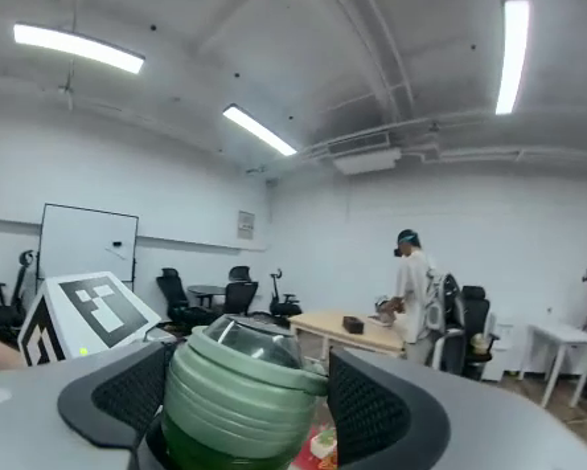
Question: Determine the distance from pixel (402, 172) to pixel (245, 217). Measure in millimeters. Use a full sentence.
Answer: A straight line from pixel (402, 172) to pixel (245, 217) would be 2981 mm long.

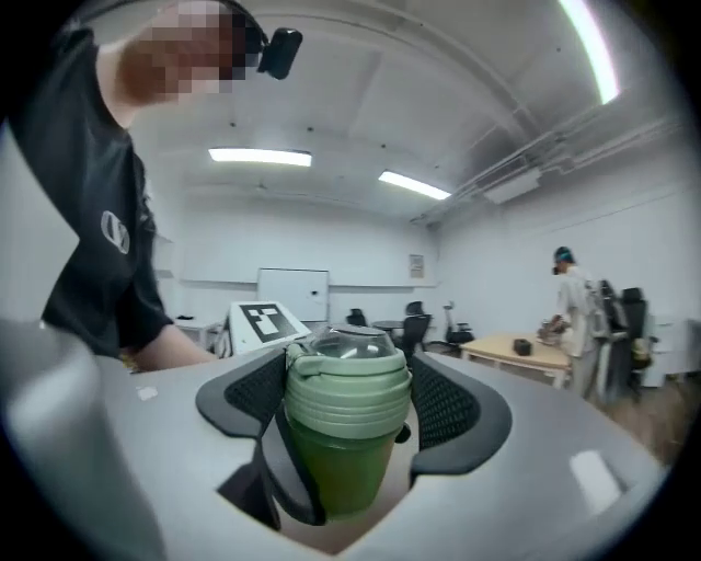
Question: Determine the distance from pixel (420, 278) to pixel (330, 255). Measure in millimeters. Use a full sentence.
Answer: A straight line from pixel (420, 278) to pixel (330, 255) would be 2211 mm long.

